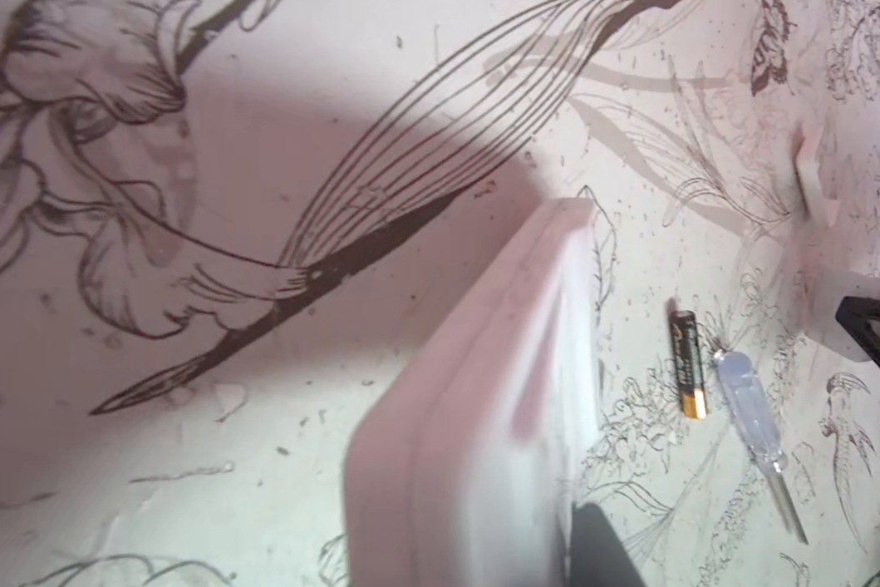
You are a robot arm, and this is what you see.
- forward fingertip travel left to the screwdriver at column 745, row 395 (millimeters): 143
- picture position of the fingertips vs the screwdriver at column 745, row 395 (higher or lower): lower
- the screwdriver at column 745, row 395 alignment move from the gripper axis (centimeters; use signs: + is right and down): [12.4, 10.6]
